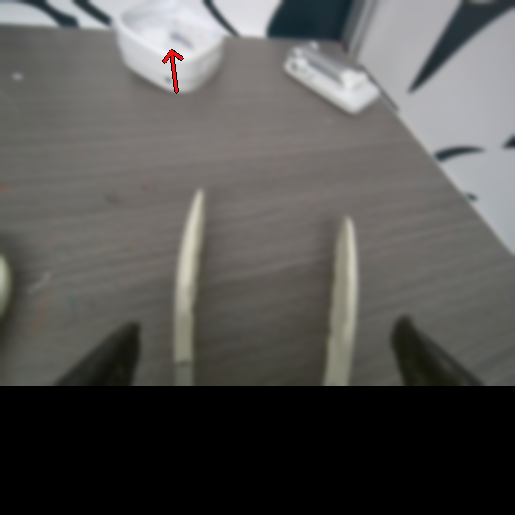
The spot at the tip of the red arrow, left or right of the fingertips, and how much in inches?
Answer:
3.5 in left, roughly.
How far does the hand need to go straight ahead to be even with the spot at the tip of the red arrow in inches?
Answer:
Close to 8.5 in.
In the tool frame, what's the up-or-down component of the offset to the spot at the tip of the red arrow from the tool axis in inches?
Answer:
Nudge it 3.2 in up.
